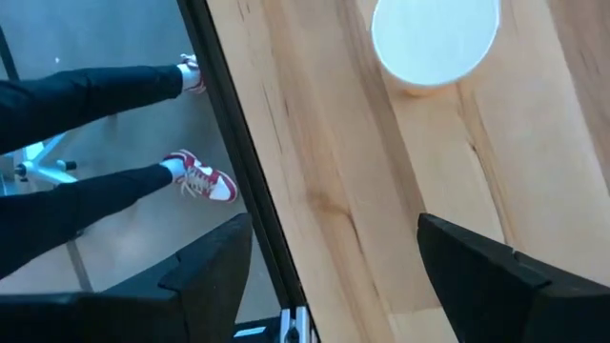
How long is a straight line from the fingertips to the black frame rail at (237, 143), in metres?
about 0.13 metres
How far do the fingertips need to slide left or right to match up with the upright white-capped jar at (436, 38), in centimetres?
4 centimetres right
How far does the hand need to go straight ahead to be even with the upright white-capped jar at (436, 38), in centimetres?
about 3 centimetres
